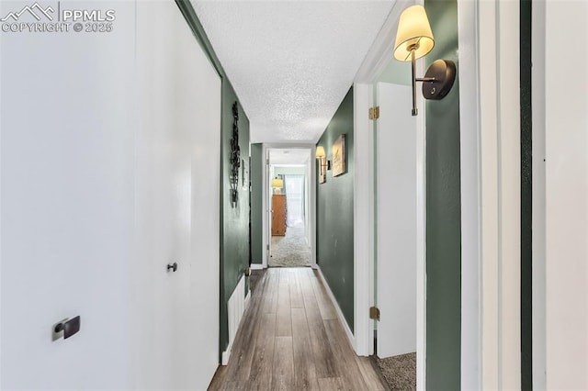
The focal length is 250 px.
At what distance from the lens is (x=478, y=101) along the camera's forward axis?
0.61 metres

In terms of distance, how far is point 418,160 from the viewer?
1.10 meters

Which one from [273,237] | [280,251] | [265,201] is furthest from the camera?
[273,237]

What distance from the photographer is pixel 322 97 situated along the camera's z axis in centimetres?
243

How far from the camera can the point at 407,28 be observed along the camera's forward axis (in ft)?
2.81

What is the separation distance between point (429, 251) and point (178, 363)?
1.23m

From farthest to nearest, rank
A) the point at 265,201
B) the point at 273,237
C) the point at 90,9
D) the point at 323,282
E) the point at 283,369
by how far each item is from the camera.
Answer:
the point at 273,237, the point at 265,201, the point at 323,282, the point at 283,369, the point at 90,9

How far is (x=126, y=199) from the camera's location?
76 cm

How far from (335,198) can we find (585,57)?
2.42 metres

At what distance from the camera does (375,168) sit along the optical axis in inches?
77.6

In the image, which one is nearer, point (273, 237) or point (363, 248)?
point (363, 248)

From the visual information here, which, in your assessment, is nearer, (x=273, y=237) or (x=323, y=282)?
(x=323, y=282)

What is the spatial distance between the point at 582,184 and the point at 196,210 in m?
1.45

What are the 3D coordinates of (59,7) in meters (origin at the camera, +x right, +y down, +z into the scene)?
(-0.57, -0.46, 0.60)

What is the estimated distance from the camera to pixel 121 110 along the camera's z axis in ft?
2.42

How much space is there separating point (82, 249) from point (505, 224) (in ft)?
3.45

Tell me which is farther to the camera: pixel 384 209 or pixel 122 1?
pixel 384 209

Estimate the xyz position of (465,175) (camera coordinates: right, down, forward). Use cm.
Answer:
(47, -5, 67)

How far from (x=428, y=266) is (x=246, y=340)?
1.75m

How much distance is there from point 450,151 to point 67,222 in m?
1.16

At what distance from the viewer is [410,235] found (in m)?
1.98

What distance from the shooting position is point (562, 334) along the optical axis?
519 mm

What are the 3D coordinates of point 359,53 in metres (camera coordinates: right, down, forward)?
(0.44, -0.95, 1.65)
